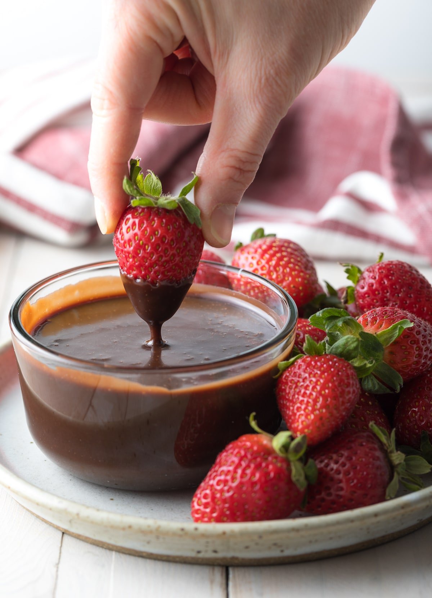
The strawberry stem at pixel (x=154, y=193) is how far from the clear glass bowl at pixel (x=141, y=397)? Use centimetres. Number only.
9.1
What would you say the width of the strawberry at pixel (x=157, y=248) is? Use centimetres. Number only.
3.6
Width of the clear glass bowl at pixel (x=141, y=397) please. Use centimetres. Number only.
10.0
